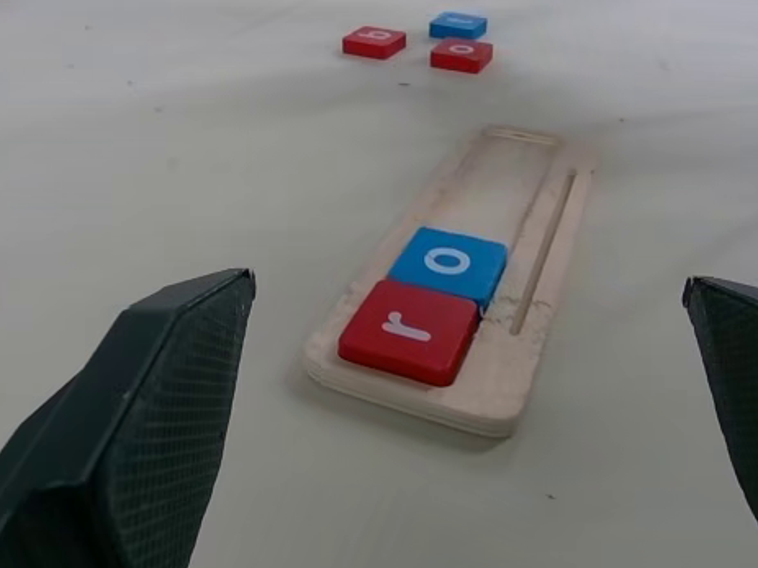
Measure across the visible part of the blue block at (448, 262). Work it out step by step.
True span ≈ 3.4 cm
Edges: (406, 248), (499, 279)
Apparent span = √((499 - 406)² + (279 - 248)²) = 98 px
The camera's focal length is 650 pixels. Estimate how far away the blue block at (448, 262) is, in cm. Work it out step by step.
Distance from the camera = focal length × true span / apparent span = 650 × 3.4 / 98 = 22.6 cm
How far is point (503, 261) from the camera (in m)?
0.22
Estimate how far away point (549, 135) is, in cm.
32.6
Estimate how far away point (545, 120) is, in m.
0.34
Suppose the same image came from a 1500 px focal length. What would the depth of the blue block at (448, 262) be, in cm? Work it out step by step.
Distance from the camera = focal length × true span / apparent span = 1500 × 3.4 / 98 = 52.0 cm
